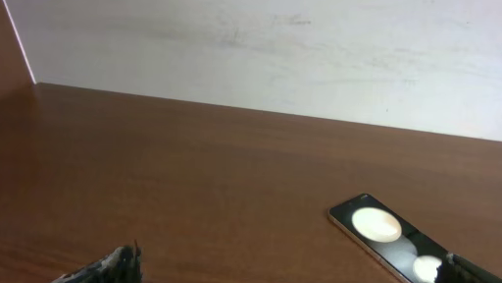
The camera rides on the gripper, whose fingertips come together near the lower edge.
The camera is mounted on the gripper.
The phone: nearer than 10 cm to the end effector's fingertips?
No.
